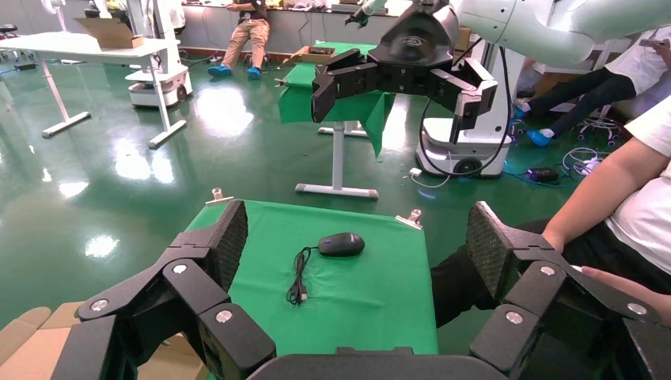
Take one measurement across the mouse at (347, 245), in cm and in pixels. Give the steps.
Actual size ~ 10.6 cm
Edges: (318, 245), (364, 245)
Size in pixels = 364 - 318 = 46 px
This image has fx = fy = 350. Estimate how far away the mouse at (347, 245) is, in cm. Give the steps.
Depth = focal length * actual size / size in pixels = 350 * 10.6 / 46 = 80.7 cm
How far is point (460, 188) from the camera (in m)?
2.548
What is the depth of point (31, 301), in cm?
162.6
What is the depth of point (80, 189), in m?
2.374
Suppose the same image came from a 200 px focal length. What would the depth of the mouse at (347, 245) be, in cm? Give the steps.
Depth = focal length * actual size / size in pixels = 200 * 10.6 / 46 = 46.1 cm
